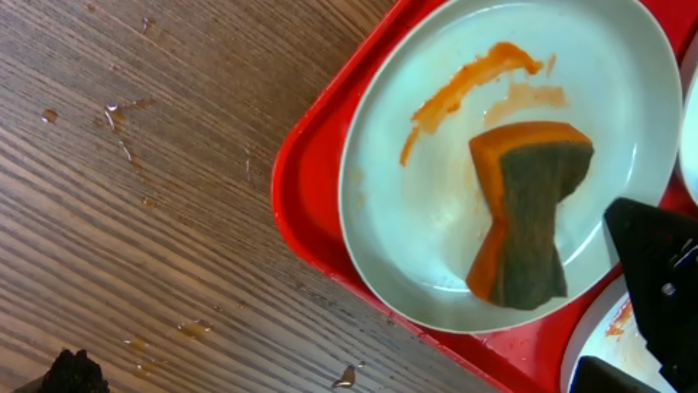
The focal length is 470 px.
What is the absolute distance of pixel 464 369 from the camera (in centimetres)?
30.2

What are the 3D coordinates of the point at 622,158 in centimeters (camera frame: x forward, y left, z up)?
(25.7, -14.7, 2.1)

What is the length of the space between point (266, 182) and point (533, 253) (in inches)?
5.37

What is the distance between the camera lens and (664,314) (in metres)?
0.22

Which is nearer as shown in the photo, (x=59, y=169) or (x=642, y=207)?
(x=59, y=169)

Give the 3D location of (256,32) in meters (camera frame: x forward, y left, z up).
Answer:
(0.201, 0.039, 0.070)

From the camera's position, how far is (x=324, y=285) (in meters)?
0.25

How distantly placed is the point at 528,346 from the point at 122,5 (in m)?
0.30

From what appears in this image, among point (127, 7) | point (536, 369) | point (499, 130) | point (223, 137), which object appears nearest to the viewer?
point (127, 7)

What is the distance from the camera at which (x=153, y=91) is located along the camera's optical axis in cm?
20.0

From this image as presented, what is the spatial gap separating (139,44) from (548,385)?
326 millimetres

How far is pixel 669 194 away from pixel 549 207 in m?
0.11

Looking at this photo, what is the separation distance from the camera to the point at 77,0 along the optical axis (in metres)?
0.18

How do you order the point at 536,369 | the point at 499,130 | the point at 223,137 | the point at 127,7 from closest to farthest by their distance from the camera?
the point at 127,7 → the point at 223,137 → the point at 499,130 → the point at 536,369

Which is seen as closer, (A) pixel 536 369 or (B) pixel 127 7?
(B) pixel 127 7

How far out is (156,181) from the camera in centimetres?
21.3

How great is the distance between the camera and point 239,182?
22.3cm

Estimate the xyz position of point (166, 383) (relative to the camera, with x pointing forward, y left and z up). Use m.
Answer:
(0.254, 0.102, -0.104)

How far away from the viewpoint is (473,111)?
0.761ft

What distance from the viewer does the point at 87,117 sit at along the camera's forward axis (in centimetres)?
19.7

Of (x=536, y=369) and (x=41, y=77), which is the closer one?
(x=41, y=77)

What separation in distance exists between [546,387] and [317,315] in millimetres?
182
